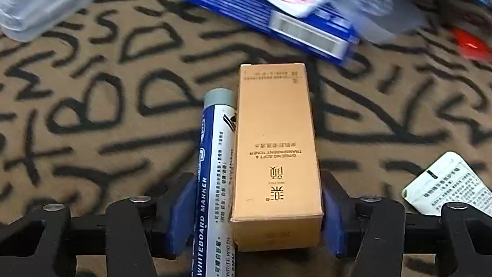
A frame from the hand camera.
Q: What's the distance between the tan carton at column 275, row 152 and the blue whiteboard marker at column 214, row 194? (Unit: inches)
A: 1 inch
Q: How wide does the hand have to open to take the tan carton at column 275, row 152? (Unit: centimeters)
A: 3 centimeters
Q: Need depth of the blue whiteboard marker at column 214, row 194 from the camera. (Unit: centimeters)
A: 13 centimeters
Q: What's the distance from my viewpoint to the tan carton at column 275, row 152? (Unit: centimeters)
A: 14 centimeters
